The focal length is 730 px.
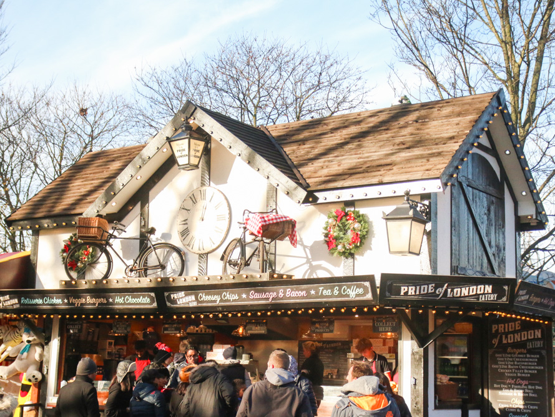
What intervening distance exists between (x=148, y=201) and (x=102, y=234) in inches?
47.7

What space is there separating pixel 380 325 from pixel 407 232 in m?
1.86

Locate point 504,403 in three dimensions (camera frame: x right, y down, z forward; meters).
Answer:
(3.76, 3.22, 11.96)

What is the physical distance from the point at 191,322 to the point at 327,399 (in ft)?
12.3

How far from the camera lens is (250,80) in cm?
2813

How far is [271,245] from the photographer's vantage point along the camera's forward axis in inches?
488

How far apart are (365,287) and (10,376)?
8237 mm

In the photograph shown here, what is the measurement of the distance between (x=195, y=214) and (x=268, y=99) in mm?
14838

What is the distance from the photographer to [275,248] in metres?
12.4

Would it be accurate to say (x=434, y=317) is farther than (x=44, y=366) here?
No

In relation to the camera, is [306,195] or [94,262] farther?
[94,262]

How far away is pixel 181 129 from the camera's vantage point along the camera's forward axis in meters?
13.3

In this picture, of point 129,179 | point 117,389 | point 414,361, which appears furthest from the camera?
point 129,179

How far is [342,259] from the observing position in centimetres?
1168

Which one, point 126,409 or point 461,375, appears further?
point 461,375

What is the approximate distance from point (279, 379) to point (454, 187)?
249 inches

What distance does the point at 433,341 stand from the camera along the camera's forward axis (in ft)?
36.1

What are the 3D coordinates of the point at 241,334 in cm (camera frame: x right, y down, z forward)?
(-68, 240, 1385)

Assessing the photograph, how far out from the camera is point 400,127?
13.3 metres

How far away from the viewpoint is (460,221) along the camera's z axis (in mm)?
12022

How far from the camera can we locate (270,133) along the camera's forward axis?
49.8ft

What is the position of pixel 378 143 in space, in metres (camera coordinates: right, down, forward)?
(1.79, -1.15, 12.86)

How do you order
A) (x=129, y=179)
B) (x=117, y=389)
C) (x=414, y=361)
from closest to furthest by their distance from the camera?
1. (x=117, y=389)
2. (x=414, y=361)
3. (x=129, y=179)
